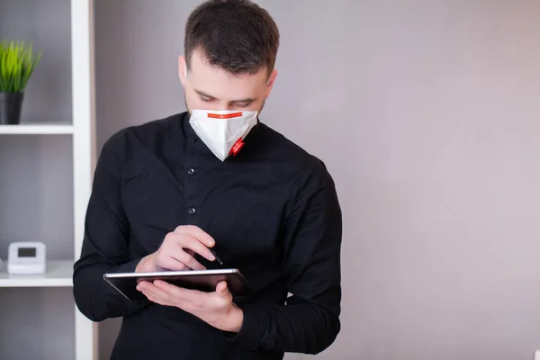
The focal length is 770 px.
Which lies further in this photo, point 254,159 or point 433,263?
point 433,263

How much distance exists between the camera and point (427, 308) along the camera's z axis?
2.90 m

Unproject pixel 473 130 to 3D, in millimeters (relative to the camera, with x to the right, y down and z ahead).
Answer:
(751, -184, 2844)

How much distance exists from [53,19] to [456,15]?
4.68 feet

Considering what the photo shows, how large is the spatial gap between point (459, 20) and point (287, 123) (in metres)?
0.73

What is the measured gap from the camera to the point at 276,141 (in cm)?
191

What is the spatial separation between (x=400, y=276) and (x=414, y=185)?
1.13 ft

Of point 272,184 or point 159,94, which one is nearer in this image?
point 272,184

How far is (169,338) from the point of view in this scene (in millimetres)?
1810

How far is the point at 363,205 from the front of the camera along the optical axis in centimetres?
283

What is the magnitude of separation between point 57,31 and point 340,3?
39.0 inches

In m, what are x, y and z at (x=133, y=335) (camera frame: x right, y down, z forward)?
(-0.33, 0.37, 1.85)

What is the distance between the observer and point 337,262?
6.03 ft

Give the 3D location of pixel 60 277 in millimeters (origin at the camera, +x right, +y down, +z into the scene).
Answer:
(-634, 296, 2340)

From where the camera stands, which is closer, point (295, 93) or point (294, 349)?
point (294, 349)

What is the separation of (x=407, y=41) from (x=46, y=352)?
1698mm

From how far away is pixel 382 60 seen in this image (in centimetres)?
278

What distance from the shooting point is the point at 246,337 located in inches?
66.9

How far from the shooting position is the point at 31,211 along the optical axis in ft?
8.80

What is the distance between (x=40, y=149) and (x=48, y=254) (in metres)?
0.37

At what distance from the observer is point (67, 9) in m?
2.63
